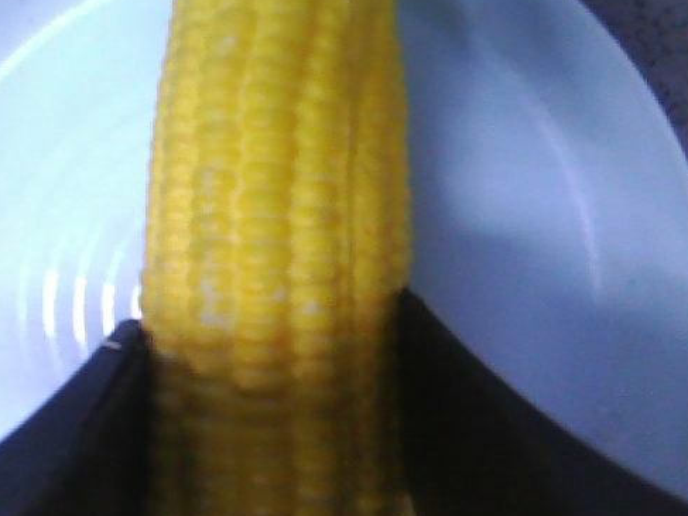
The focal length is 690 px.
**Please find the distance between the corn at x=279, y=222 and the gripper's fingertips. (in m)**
0.029 m

